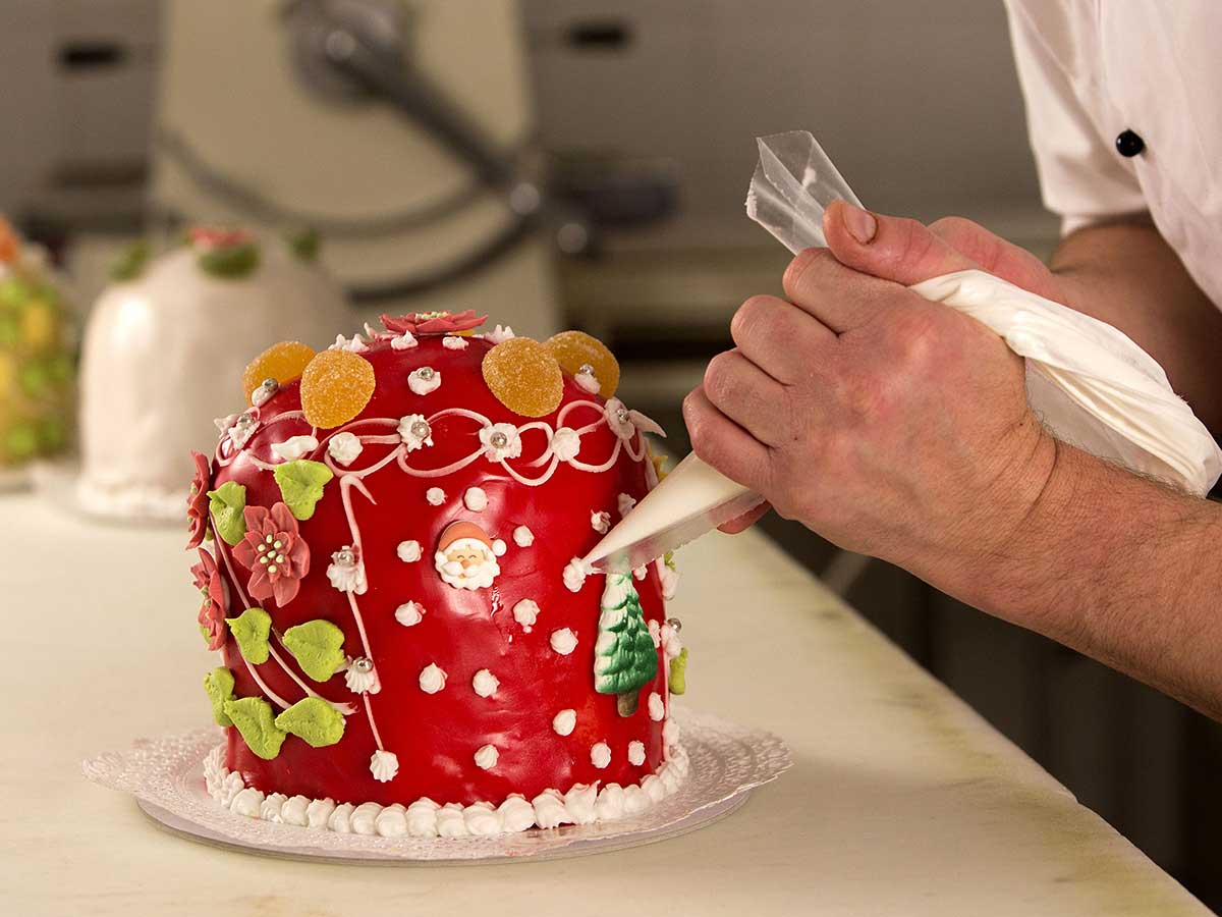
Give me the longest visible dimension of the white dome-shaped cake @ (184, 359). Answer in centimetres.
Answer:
21.5 centimetres.
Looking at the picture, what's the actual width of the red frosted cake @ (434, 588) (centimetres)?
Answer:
19.9 centimetres.
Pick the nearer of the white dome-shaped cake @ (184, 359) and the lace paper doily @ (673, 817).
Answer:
The lace paper doily.
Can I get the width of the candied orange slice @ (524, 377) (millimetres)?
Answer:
34 millimetres.
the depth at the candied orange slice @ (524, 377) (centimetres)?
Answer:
98.7 centimetres.
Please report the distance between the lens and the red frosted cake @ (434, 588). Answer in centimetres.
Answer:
96.2 centimetres.
